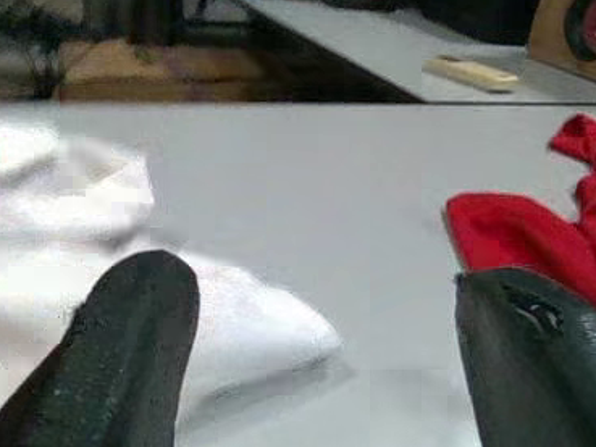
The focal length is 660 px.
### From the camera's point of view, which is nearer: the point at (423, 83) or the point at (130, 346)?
The point at (130, 346).

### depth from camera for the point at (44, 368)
7 cm.

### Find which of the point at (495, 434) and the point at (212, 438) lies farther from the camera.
The point at (212, 438).

